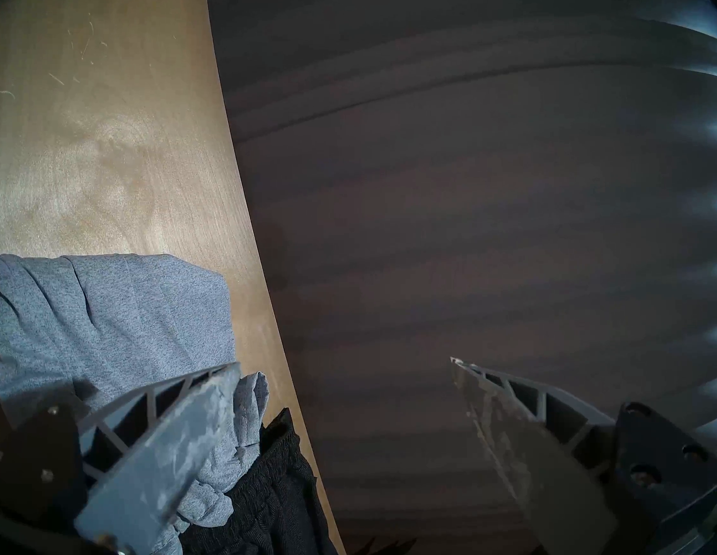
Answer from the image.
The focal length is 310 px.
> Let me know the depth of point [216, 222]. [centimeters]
approx. 34.6 cm
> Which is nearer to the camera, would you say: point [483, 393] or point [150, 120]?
point [483, 393]
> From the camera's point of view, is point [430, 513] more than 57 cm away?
yep
